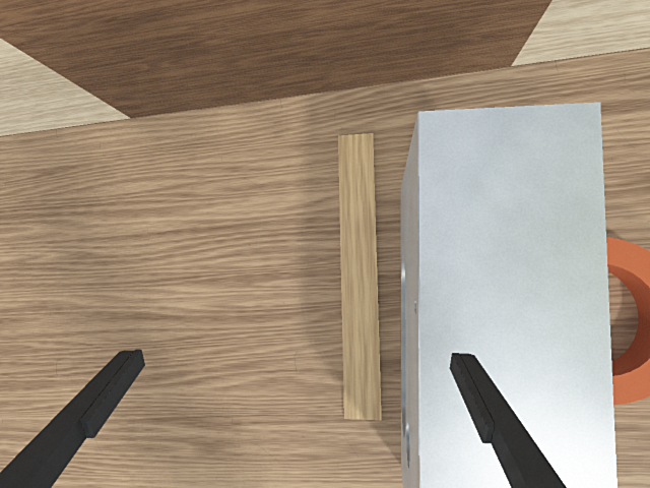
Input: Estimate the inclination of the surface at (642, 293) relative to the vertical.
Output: 0 deg.
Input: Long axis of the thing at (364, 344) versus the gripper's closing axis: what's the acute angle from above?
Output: 89 deg.
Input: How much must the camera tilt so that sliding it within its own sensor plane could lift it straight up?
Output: 80 deg.
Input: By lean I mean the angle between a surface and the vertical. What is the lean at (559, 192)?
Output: 90 deg.
